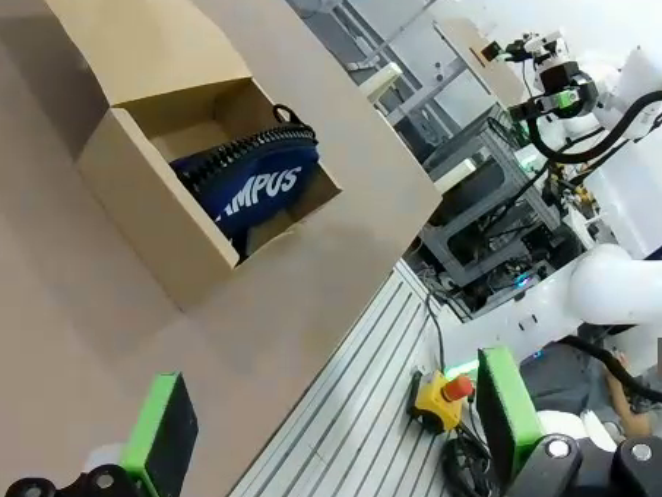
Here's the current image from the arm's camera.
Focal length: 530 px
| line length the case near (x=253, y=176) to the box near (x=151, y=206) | 10 centimeters |
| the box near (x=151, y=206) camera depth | 45 centimeters |
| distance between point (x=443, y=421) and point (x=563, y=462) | 80 centimeters |
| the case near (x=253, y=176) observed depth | 50 centimeters |
